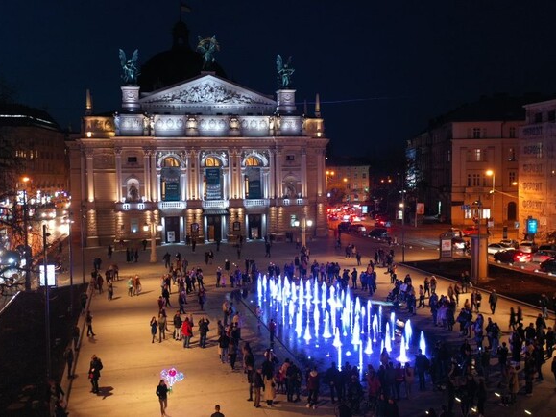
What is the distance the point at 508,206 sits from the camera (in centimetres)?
7829

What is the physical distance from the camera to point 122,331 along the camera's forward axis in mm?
29901

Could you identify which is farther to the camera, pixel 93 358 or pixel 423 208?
pixel 423 208

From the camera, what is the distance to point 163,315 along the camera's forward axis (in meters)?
28.0

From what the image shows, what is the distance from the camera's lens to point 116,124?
2673 inches

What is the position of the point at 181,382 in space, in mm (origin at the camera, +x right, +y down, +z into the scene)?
(-3457, 6213, 22229)

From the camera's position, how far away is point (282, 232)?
7175 centimetres

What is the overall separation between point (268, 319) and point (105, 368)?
9.99 m

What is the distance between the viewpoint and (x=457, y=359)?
22.3 m

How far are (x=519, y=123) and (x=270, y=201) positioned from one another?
32.7 meters

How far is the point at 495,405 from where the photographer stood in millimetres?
19189

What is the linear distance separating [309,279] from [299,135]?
3282 cm

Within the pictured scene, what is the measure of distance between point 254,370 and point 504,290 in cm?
2156

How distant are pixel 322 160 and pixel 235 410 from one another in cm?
5806

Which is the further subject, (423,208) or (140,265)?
(423,208)

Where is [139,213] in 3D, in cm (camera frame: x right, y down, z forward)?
(-1512, 58, 6824)

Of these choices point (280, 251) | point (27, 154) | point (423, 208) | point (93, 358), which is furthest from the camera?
point (423, 208)

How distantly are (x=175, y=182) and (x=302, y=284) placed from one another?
118ft

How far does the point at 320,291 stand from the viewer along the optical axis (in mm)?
39659

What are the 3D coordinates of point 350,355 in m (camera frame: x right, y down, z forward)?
(2.89, 5.92, 24.97)

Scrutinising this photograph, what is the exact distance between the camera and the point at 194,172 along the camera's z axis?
228 feet

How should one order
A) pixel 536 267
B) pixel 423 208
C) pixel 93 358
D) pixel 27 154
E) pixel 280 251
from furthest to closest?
pixel 423 208 → pixel 280 251 → pixel 536 267 → pixel 27 154 → pixel 93 358

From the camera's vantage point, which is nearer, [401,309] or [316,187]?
[401,309]
